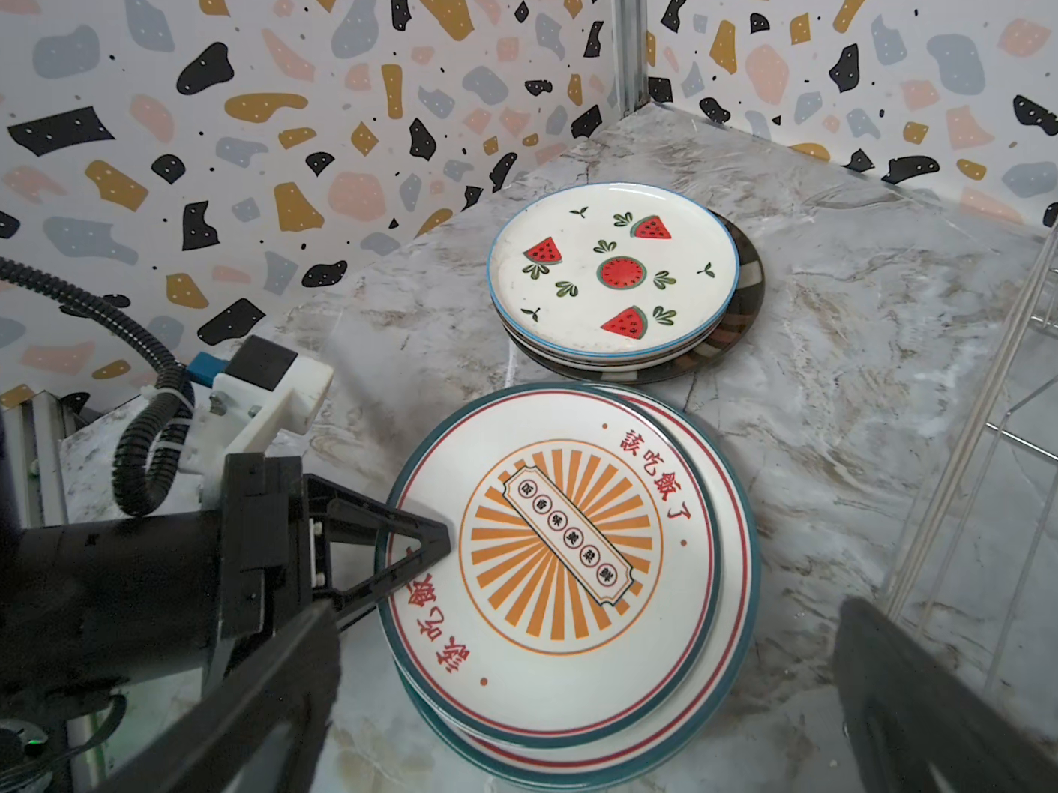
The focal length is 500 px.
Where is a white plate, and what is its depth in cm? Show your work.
Position in the image: (612, 260)
Edge pixels: (488, 271), (738, 271)
Size in the image = 738 - 488 = 250 px
Actual size: about 20.4 cm
Distance from the camera = focal length * actual size / size in the image = 500 * 20.4 / 250 = 40.8 cm
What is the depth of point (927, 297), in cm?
41.4
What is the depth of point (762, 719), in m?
0.244
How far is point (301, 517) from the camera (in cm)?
20.2
